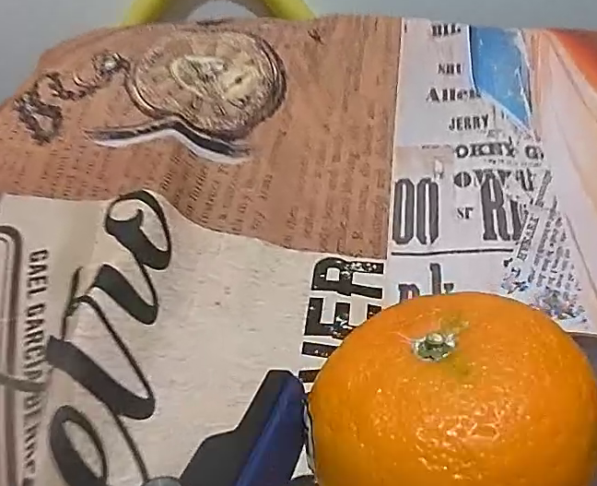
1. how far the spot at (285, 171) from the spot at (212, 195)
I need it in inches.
2.1 inches.
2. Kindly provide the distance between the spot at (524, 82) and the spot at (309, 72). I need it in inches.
7.0 inches.
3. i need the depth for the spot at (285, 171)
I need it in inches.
15.1 inches.
